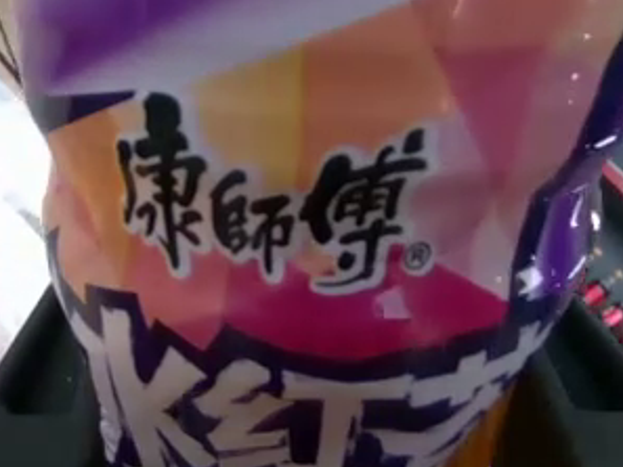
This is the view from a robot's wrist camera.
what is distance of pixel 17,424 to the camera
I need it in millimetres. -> The z-distance from the camera to pixel 17,424 is 74 mm.
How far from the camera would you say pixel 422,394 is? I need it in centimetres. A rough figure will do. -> Pixel 422,394 has a depth from the camera of 7 cm.
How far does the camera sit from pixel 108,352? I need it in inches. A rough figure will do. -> Pixel 108,352 lies at roughly 3 in from the camera.
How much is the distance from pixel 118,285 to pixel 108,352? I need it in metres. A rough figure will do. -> The estimated distance from pixel 108,352 to pixel 118,285 is 0.01 m.
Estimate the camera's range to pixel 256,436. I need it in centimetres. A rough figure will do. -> Measured from the camera, pixel 256,436 is 7 cm away.
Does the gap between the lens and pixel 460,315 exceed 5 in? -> no
